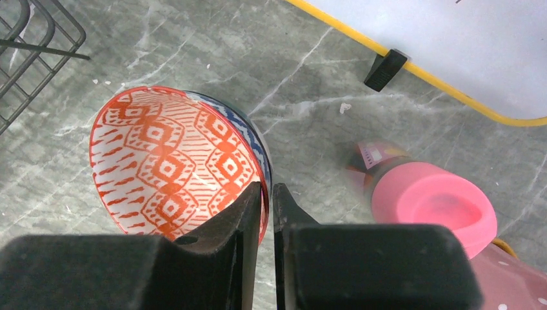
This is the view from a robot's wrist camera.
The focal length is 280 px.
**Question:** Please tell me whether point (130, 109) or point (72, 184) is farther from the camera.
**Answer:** point (72, 184)

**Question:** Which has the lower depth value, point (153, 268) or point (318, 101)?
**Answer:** point (153, 268)

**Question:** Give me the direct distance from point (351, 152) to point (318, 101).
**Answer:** ~5cm

